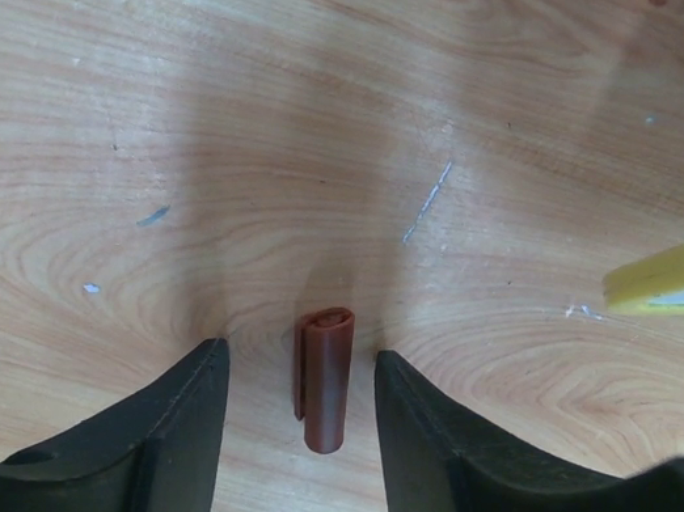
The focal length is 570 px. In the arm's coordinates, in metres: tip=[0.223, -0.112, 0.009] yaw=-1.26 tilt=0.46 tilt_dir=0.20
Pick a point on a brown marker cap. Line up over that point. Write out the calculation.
Brown marker cap: at (325, 328)
Spot straight below the gripper: (299, 358)
Error right in the picture ≈ 0.006 m
Error up in the picture ≈ 0.013 m
Picture right, in the arm's axes = (cos(yaw), sin(yaw)) = (cos(-1.26), sin(-1.26)) = (0.306, -0.952)
Picture up, in the arm's axes = (-sin(yaw), cos(yaw)) = (0.952, 0.306)
Move = error right · picture right + error up · picture up = 0.006 · (0.306, -0.952) + 0.013 · (0.952, 0.306) = (0.014, -0.002) m
Goal = tip + move = (0.223, -0.112) + (0.014, -0.002) = (0.237, -0.114) m
Distance to move = √(0.014² + (-0.002)²) = 0.014 m
Lined up before moving (within 0.02 m)? 0.014 < 0.02, so yes
